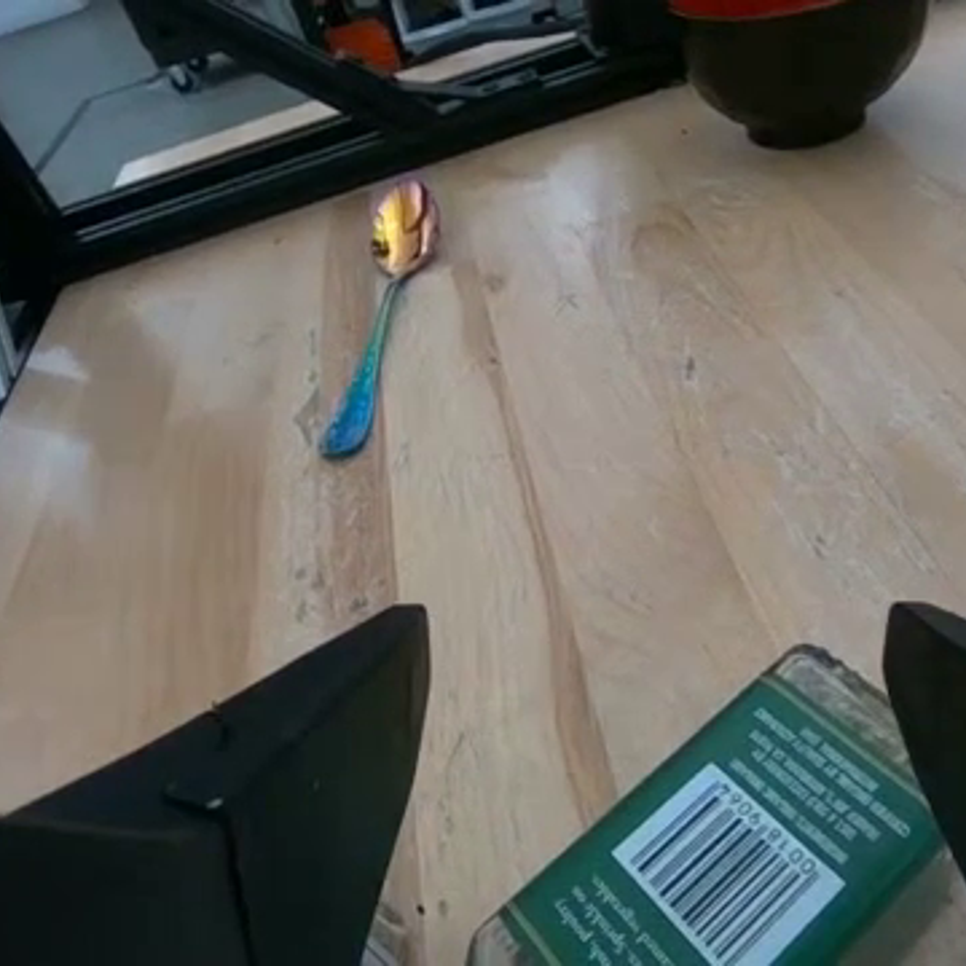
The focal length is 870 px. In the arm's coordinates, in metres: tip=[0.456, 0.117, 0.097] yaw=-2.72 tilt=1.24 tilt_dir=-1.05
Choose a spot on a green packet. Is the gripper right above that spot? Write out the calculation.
Green packet: pixel (755, 862)
Going straight down, the gripper lands at: (721, 826)
Error right in the image ~ 0.005 m
Error up in the image ~ -0.007 m
Image right, in the arm's axes = (cos(yaw), sin(yaw)) = (cos(-2.72), sin(-2.72)) = (-0.912, -0.409)
Image up, in the arm's axes = (-sin(yaw), cos(yaw)) = (0.409, -0.912)
Move = error right * image right + error up * image up = 0.005 * (-0.912, -0.409) + (-0.007) * (0.409, -0.912) = (-0.007, 0.004) m
New position = tip + move = (0.456, 0.117) + (-0.007, 0.004) = (0.449, 0.121) m
Distance to move = sqrt((-0.007)**2 + 0.004**2) = 0.008 m
Lined up (within 0.02 m)? 0.008 < 0.02, so yes
